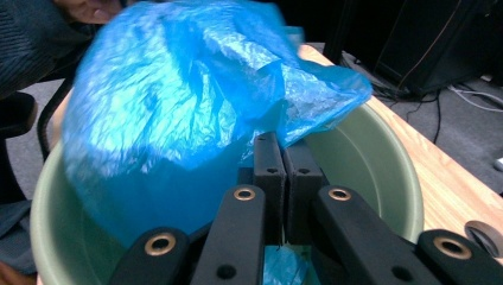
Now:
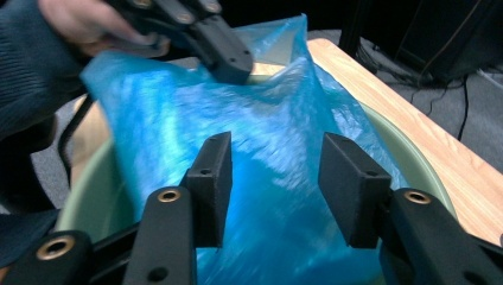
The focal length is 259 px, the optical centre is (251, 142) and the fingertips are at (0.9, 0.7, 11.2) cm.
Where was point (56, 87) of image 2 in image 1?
[44, 50]
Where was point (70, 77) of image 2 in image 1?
[60, 41]
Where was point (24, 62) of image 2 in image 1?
[12, 24]
